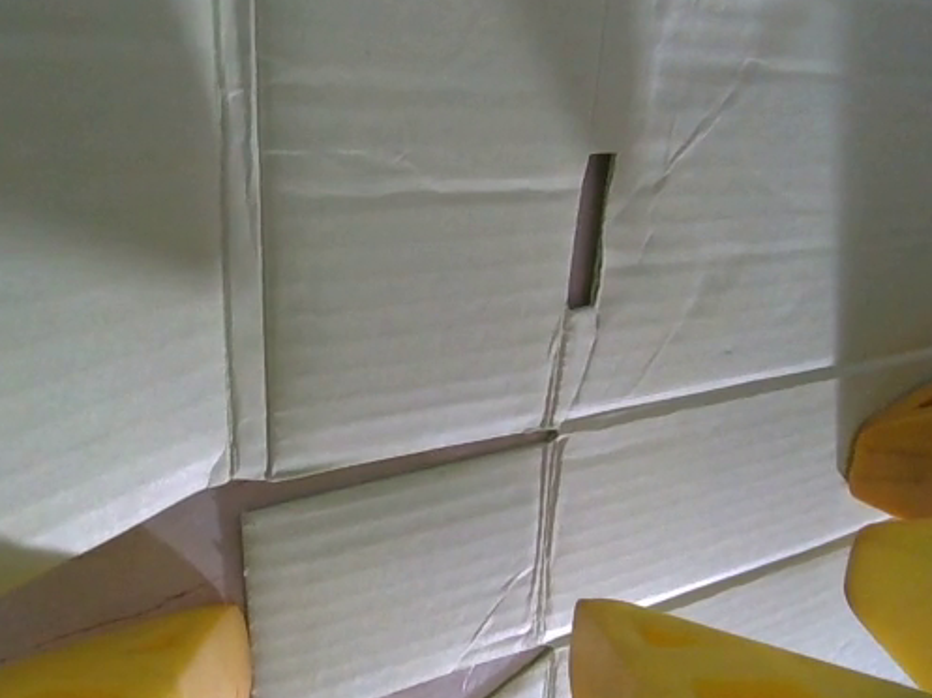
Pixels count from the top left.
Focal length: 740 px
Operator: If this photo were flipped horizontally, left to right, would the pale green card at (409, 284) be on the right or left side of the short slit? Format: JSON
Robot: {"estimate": "right"}
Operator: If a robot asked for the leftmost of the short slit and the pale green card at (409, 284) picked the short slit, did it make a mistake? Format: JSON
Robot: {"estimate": "yes"}
